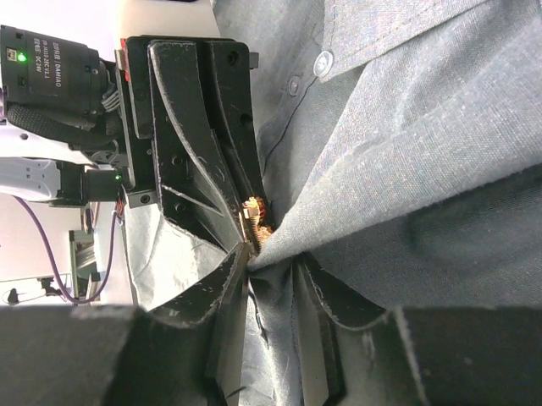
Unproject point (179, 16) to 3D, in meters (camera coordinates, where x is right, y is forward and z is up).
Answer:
(-0.049, 0.169, 0.098)

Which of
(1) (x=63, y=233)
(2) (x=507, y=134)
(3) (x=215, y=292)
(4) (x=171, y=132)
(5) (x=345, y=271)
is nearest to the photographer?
(2) (x=507, y=134)

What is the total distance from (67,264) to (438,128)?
278.0 cm

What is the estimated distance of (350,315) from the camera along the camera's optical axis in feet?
0.236

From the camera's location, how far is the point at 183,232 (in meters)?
0.194

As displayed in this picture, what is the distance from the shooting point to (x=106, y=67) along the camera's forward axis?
9.28 inches

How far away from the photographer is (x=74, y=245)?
2.399m

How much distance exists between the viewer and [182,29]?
0.170 meters

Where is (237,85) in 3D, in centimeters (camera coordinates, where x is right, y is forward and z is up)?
(-1.9, 17.3, 6.3)

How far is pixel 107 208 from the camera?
0.822 metres

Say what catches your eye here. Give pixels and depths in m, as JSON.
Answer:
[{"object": "brooch", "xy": [256, 215], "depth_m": 0.157}]

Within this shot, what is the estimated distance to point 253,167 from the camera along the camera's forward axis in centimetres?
17.1

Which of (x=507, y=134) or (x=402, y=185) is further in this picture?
(x=402, y=185)

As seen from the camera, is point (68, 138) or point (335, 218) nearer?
point (335, 218)

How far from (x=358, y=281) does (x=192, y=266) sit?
0.843 feet

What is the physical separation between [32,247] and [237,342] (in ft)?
8.852

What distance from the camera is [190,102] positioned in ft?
0.527
